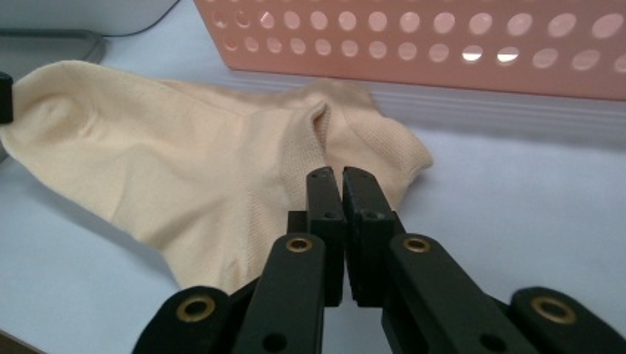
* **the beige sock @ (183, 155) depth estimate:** 0.164 m
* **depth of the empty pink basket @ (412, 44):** 0.158 m
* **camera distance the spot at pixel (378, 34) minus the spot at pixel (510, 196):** 0.027 m
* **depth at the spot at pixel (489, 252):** 0.120 m
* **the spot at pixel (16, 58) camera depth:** 0.269 m
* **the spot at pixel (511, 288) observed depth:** 0.112 m
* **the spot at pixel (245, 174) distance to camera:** 0.139 m
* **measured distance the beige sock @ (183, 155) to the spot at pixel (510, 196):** 0.152 m
